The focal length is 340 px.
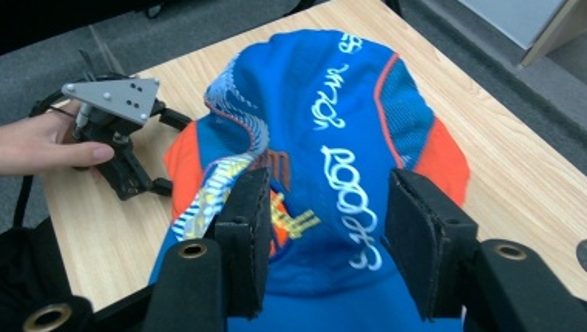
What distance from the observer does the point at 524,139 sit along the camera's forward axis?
45.7cm

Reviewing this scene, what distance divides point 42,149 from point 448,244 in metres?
0.382

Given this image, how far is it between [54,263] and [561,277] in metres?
0.602

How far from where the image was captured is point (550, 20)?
1.212 m

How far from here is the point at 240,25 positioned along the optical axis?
4.935ft

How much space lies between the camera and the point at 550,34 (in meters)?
1.251

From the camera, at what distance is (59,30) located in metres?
1.340

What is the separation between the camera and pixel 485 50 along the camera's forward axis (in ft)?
4.655

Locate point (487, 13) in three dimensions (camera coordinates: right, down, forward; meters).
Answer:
(0.813, -0.641, 1.391)

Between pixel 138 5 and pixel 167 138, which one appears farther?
pixel 138 5

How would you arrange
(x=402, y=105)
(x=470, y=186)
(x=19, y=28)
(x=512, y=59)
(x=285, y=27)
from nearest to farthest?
(x=402, y=105)
(x=470, y=186)
(x=285, y=27)
(x=19, y=28)
(x=512, y=59)

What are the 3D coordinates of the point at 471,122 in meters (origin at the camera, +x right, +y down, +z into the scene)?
(0.254, -0.061, 0.471)

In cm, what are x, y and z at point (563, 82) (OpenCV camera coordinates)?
(109.7, -33.9, 133.8)

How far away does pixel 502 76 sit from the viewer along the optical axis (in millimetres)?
1383

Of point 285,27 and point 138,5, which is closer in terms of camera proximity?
point 285,27

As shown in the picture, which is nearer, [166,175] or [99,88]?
[99,88]

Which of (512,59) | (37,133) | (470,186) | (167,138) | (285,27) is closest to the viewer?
(37,133)

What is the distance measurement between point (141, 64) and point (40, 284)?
1.155 metres

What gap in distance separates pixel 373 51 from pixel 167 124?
13.37 inches

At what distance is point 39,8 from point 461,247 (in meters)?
1.637

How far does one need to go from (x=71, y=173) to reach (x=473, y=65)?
150.9cm

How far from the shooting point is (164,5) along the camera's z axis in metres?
1.567

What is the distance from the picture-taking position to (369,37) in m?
0.564
